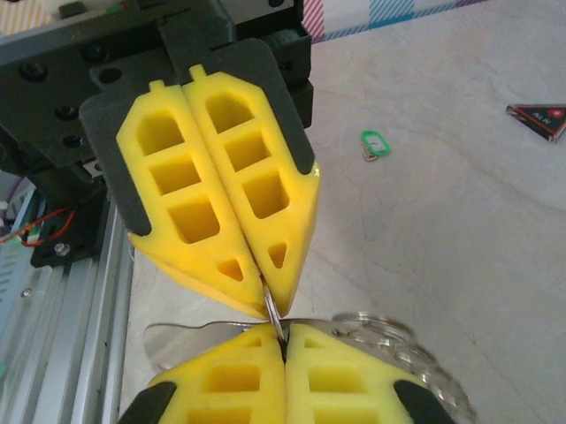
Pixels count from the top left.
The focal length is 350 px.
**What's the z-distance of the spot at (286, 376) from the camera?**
2.6 in

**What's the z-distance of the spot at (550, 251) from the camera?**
10.8 in

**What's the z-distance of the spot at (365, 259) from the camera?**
11.7 in

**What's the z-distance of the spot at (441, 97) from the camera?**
17.1 in

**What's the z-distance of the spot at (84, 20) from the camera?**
4.0 in

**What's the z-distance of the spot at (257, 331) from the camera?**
3.3 in

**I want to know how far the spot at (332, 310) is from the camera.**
10.7 in

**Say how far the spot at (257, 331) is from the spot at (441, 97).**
17.5 in

